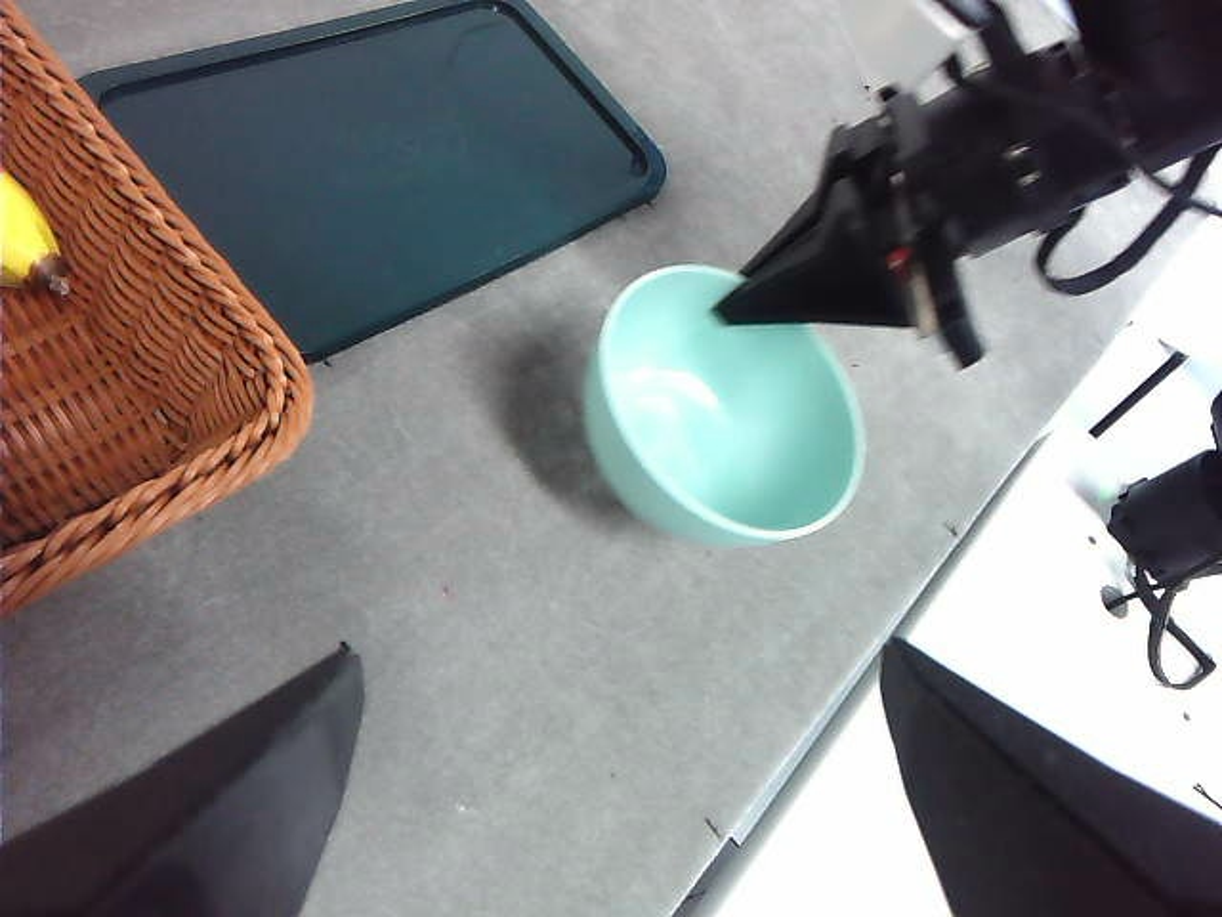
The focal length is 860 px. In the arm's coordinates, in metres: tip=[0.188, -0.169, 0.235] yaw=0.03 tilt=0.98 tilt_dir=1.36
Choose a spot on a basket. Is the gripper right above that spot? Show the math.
Basket: at (155, 390)
Where the gripper would land: (415, 878)
Error right in the image ≈ -0.118 m
Error up in the image ≈ 0.155 m
Image right, in the arm's axes = (cos(yaw), sin(yaw)) = (cos(0.03), sin(0.03)) = (1.000, 0.030)
Image up, in the arm's axes = (-sin(yaw), cos(yaw)) = (-0.030, 1.000)
Move = error right * image right + error up * image up = -0.118 * (1.000, 0.030) + 0.155 * (-0.030, 1.000) = (-0.123, 0.151) m
New position = tip + move = (0.188, -0.169) + (-0.123, 0.151) = (0.065, -0.018) m
Length of the move = sqrt((-0.123)^2 + 0.151^2) = 0.195 m
Lined up (within 0.02 m)? 0.195 >= 0.02, so no
